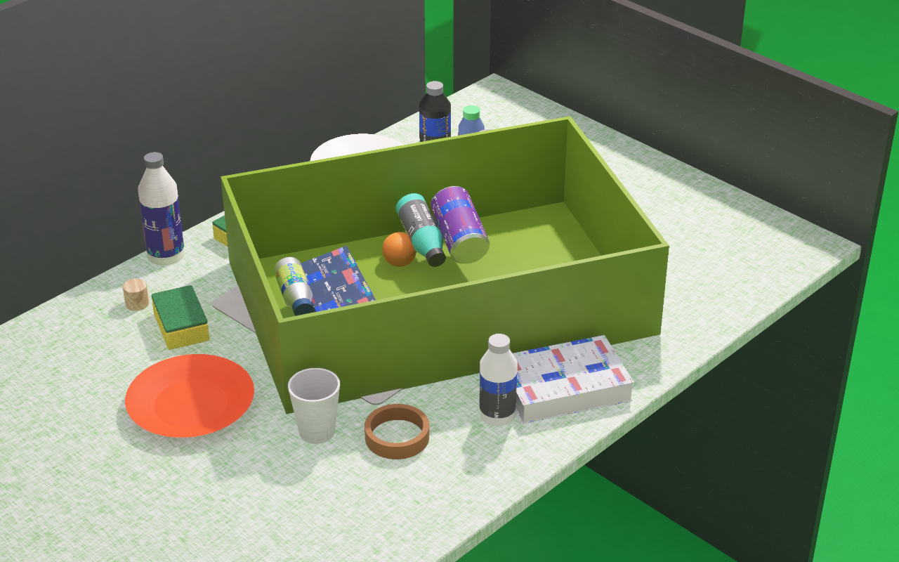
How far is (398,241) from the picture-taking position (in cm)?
261.6

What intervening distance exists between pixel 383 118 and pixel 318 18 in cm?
33.0

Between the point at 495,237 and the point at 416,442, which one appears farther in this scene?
the point at 495,237

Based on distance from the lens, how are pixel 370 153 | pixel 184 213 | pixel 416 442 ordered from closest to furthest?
pixel 416 442 → pixel 370 153 → pixel 184 213

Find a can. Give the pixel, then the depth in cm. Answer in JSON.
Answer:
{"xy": [460, 225], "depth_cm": 255.4}

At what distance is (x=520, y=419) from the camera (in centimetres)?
234.8

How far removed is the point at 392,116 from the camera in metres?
3.351

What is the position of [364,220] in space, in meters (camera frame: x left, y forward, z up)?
(0.142, 2.693, 0.102)

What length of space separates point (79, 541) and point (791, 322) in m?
1.365

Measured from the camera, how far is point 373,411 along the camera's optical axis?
7.638 feet

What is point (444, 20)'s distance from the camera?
5.227 meters

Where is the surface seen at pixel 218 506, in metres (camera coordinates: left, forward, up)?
(0.318, 2.205, -0.310)

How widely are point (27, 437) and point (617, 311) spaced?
89.4 cm

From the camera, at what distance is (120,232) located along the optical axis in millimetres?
2930

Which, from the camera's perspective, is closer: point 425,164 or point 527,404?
point 527,404

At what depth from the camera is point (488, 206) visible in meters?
2.760

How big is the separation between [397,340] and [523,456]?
251 mm

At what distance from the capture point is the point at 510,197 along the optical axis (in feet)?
9.064
